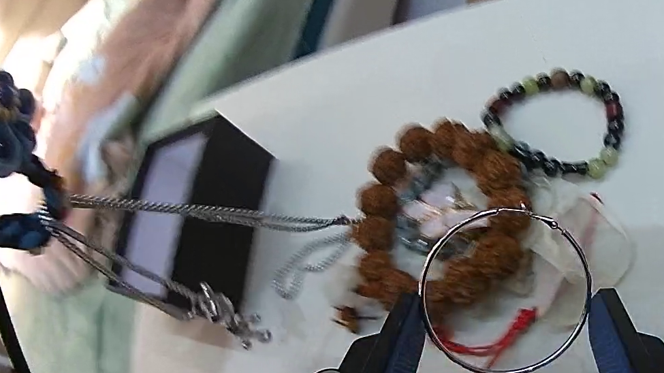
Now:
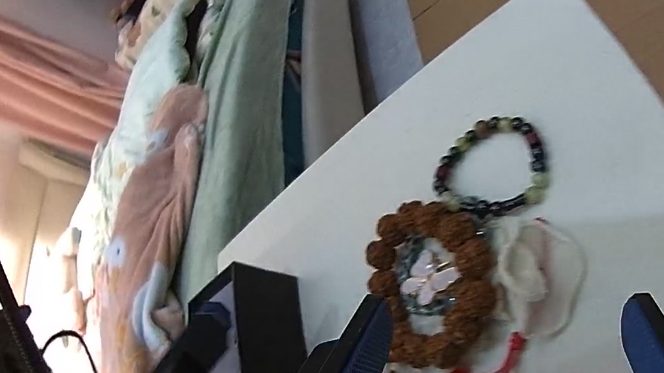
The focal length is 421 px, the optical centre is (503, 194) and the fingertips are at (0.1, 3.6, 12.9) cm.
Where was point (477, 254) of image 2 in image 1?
[520, 207]
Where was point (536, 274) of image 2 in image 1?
[576, 254]
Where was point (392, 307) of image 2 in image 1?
[382, 233]
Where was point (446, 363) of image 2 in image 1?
[432, 318]
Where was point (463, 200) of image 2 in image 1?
[515, 143]
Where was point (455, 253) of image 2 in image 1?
[492, 196]
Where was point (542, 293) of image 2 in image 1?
[579, 276]
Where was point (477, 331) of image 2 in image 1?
[481, 294]
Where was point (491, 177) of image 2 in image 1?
[552, 133]
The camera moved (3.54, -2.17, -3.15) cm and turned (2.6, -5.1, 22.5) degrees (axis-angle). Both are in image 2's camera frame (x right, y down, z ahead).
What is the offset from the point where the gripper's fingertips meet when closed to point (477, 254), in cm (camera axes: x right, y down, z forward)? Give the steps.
Same point in image 1: (520, 207)
Lens distortion: small
Corrected for the turn = (520, 207) rotated by (-2.6, 5.1, -22.5) degrees = (564, 211)
Disparity in x = 564 − 477 = 87 px
Pixels from centre = 564 − 503 = 61 px
Depth = (focal length × move right − pixels from centre × move ahead) / disparity = (421 × 3.54 − 61 × (-3.15)) / 87 = (1490.34 − (-192.15)) / 87 = 1682.49 / 87 = 19.3 cm
Right of the camera = (x − centre x) × depth / focal length = (477 − 503) × 19.3 / 421 = -1.2 cm
Down from the camera = (y − centre y) × depth / focal length = (254 − 194) × 19.3 / 421 = 2.8 cm
From the fingertips = (right, down, depth) − fingertips = (-1.2, 2.8, 19.3) − (0.1, 3.6, 12.9) = (-1.3, -0.8, 6.4) cm
Between the fingers? no
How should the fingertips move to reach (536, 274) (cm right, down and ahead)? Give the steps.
Same point in image 1: (576, 254)
Lens distortion: small
Corrected for the turn = (576, 254) rotated by (-2.6, 5.1, -22.5) degrees = (637, 234)
Disparity in x = 637 − 536 = 101 px
Pixels from centre = 637 − 503 = 134 px
Depth = (focal length × move right − pixels from centre × move ahead) / disparity = (421 × 3.54 − 134 × (-3.15)) / 101 = (1490.34 − (-422.1)) / 101 = 1912.44 / 101 = 18.9 cm
Right of the camera = (x − centre x) × depth / focal length = (536 − 503) × 18.9 / 421 = 1.5 cm
Down from the camera = (y − centre y) × depth / focal length = (274 − 194) × 18.9 / 421 = 3.6 cm
From the fingertips = (right, down, depth) − fingertips = (1.5, 3.6, 18.9) − (0.1, 3.6, 12.9) = (1.4, 0.0, 6.0) cm
Between the fingers? no
